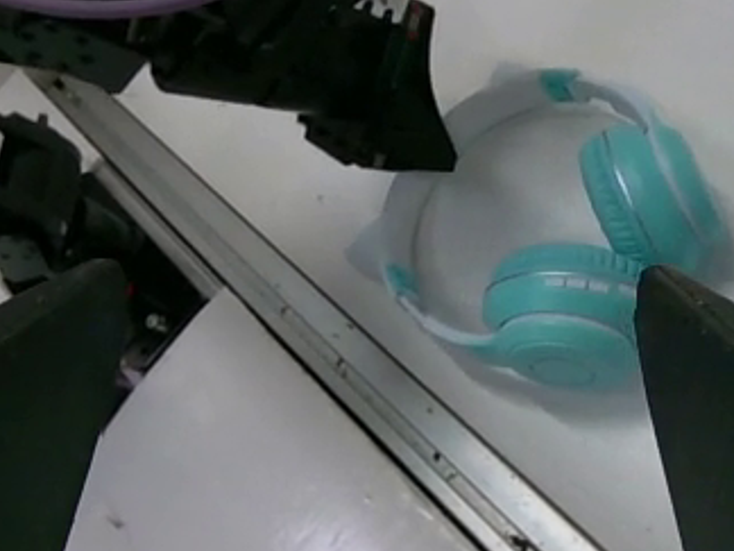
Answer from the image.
Input: Distance of the surface at (411,91) relative to the surface at (220,107)?
(A) 13.7 centimeters (B) 7.3 centimeters (C) 25.7 centimeters
Output: C
Input: The surface at (411,91) is less than 33 centimeters from camera, true?
(A) No (B) Yes
Output: A
Input: Give me the depth of the surface at (130,450).
(A) 247.8 centimeters (B) 122.9 centimeters (C) 60.9 centimeters (D) 499.8 centimeters
Output: C
Input: the surface at (263,207) further than 100 centimeters from cam
(A) Yes (B) No
Output: B
